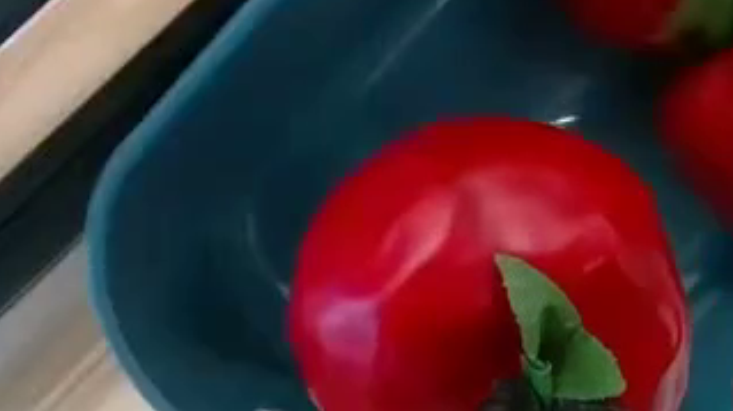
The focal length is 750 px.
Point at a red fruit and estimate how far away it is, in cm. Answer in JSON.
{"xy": [490, 187], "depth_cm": 10.6}
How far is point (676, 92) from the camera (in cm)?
17.7
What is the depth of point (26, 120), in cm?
17.3
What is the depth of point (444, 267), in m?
0.103
